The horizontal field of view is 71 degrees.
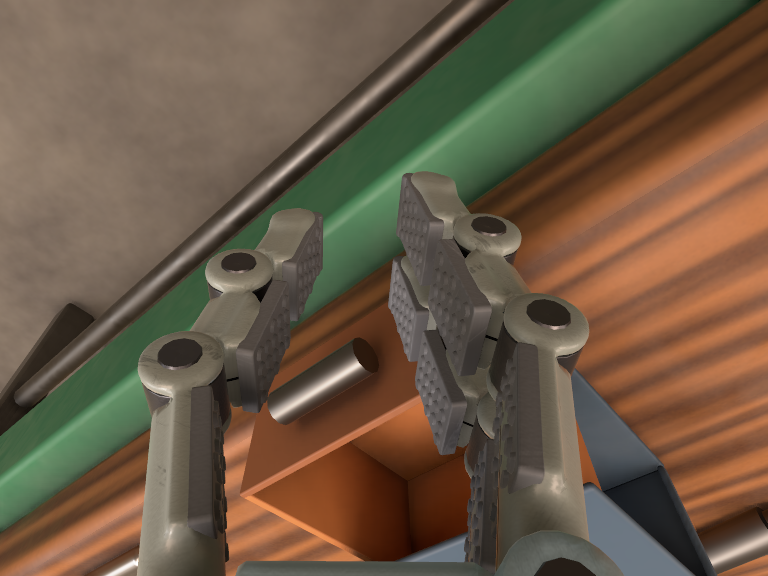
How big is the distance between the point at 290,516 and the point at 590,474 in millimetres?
140

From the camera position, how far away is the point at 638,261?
24.5 centimetres

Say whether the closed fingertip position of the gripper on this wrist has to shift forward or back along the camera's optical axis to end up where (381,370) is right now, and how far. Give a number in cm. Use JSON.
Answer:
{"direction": "forward", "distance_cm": 7.1}

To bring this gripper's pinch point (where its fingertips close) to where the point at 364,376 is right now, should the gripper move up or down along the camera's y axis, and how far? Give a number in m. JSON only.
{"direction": "down", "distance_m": 0.043}

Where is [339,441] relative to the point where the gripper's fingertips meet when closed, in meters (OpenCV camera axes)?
(-0.010, 0.068, 0.062)

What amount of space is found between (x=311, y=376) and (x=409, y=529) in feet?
0.47

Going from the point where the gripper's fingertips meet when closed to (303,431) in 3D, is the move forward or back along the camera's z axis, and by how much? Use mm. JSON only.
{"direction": "forward", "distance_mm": 82}

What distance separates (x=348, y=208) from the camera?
320 mm

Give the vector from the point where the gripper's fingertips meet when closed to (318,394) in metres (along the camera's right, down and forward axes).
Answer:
(-0.019, 0.051, 0.070)

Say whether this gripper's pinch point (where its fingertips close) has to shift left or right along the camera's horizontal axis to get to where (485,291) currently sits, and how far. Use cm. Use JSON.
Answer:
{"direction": "right", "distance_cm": 2.6}

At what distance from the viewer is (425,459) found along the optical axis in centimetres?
31.8

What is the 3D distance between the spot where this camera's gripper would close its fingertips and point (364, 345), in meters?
0.08

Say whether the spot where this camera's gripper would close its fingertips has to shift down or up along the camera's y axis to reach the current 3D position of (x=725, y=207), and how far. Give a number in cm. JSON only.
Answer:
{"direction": "up", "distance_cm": 2.6}

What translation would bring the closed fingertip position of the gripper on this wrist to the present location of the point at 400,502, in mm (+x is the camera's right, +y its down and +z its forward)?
(17, 134, 168)

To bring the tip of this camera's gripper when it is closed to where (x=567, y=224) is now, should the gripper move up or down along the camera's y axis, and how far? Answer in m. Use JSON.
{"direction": "up", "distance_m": 0.020}

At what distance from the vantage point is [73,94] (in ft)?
3.22

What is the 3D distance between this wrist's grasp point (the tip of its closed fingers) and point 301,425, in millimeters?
113

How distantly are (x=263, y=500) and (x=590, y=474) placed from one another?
0.492 ft

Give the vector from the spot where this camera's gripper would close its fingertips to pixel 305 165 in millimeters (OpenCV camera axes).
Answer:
(-103, -164, 607)

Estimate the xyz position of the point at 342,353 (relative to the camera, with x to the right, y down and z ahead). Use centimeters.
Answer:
(-1.6, 2.6, 21.0)
